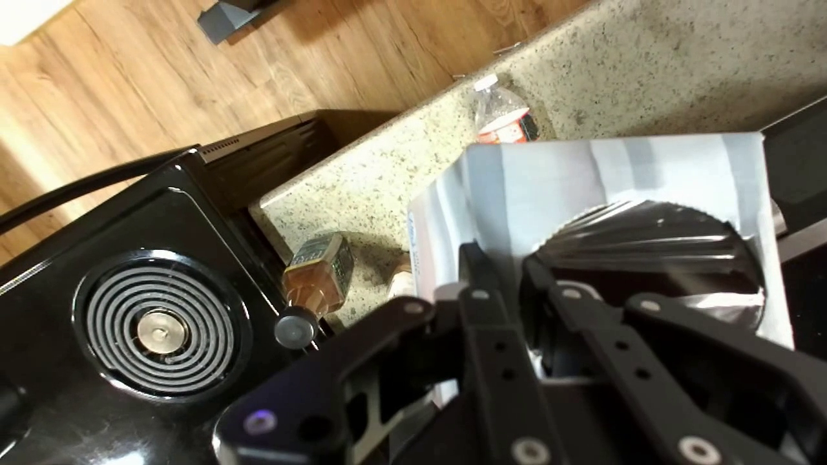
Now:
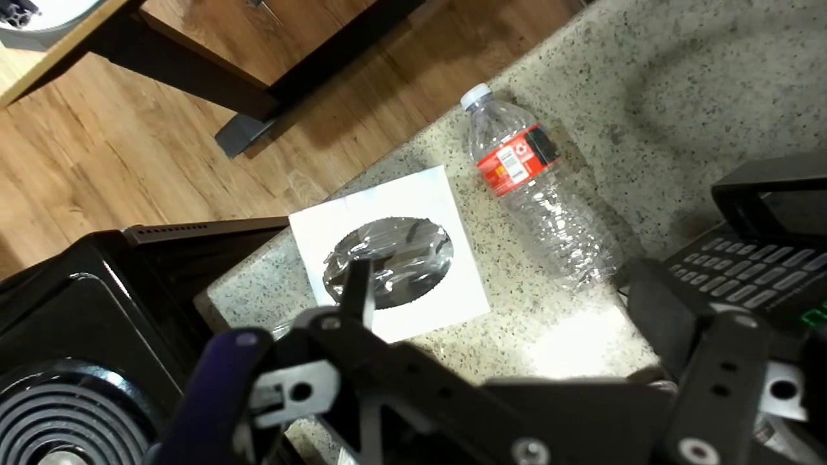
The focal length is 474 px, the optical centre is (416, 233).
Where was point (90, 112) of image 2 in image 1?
out of view
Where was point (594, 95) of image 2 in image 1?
[570, 85]
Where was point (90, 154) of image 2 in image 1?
[56, 19]
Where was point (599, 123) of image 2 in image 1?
[569, 107]
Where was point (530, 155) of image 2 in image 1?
[520, 135]
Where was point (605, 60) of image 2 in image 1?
[582, 59]
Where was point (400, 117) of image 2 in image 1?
[384, 20]
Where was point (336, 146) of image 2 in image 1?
[320, 42]
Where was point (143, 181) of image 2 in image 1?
[117, 56]
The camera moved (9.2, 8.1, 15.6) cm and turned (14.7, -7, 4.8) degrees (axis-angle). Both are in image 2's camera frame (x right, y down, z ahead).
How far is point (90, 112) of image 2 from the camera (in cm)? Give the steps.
Same point in image 1: out of view, so can't triangulate
Estimated depth ≈ 138.1 cm
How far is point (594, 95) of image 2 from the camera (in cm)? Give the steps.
Same point in image 1: (570, 85)
Lens distortion: small
Corrected for the turn = (570, 85) rotated by (-14.7, 7, -4.8) degrees = (620, 193)
Shift in y = 193 - 95 = 98 px
Pixels from centre = 193 - 233 = -40 px
Depth = (focal length · move down - pixels from centre · move ahead) / shift = (474 · 8.1 - (-40) · 15.6) / 98 = (3839.4 - (-624)) / 98 = 4463.4 / 98 = 45.5 cm
